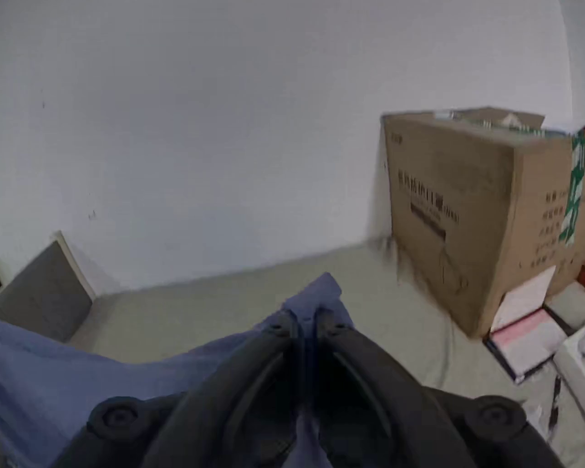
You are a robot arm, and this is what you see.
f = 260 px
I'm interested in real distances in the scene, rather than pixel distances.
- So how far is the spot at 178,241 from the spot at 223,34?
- 0.789 metres
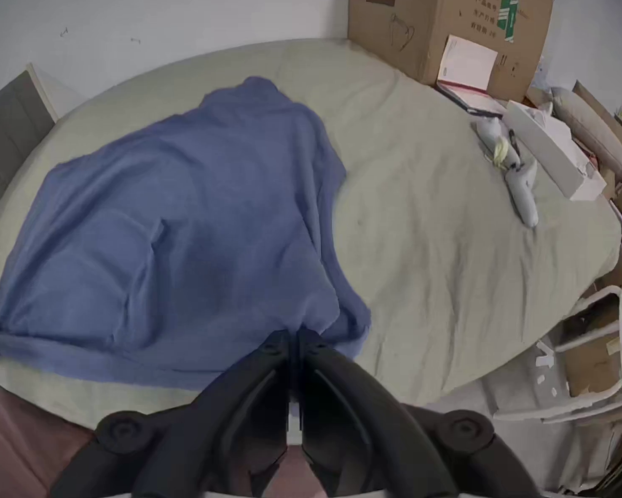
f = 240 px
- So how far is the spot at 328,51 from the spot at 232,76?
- 0.352 metres
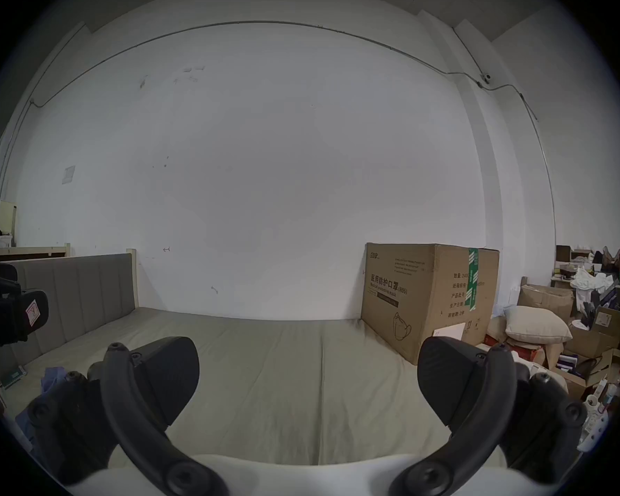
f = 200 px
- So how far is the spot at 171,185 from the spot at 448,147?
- 2.078 metres
